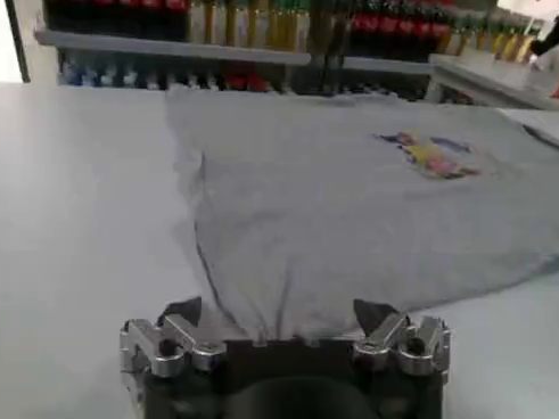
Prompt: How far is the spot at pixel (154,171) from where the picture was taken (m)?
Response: About 0.360 m.

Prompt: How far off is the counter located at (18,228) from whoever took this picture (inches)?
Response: About 10.3 in.

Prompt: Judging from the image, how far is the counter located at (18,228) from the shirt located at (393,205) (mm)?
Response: About 319 mm.

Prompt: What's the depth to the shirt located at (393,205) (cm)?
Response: About 36.9 cm.

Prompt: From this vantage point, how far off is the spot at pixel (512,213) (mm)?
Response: About 393 mm.

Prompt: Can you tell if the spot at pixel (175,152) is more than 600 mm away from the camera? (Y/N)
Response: N.

